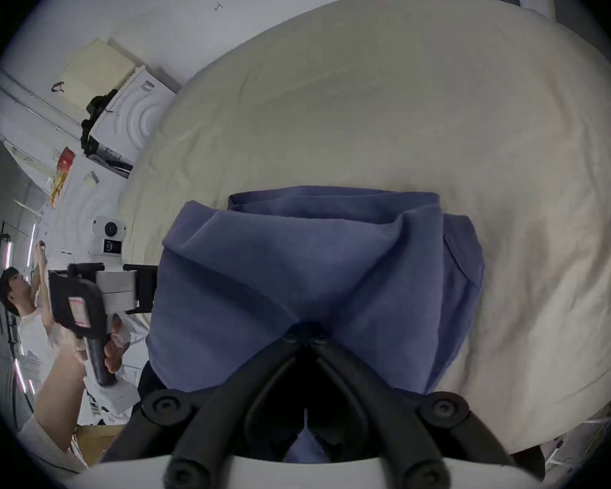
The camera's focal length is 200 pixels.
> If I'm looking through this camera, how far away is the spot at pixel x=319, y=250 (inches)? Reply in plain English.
Along the camera's viewing axis, the spot at pixel x=319, y=250 is 4.2 in out.
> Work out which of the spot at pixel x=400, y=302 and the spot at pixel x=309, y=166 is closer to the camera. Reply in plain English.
Between the spot at pixel x=400, y=302 and the spot at pixel x=309, y=166, the one that comes first in depth is the spot at pixel x=400, y=302.
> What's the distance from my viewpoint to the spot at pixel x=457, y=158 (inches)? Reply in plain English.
The distance from the camera to the spot at pixel x=457, y=158 is 4.1 in.
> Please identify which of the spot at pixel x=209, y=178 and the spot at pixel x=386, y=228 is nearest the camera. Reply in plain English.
When the spot at pixel x=209, y=178 and the spot at pixel x=386, y=228 are compared by distance to the camera, the closer is the spot at pixel x=386, y=228.
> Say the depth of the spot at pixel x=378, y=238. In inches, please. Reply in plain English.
The spot at pixel x=378, y=238 appears at a camera distance of 3.9 in.
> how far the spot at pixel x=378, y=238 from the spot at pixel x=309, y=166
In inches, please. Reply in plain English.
The spot at pixel x=378, y=238 and the spot at pixel x=309, y=166 sit about 3.6 in from each other.
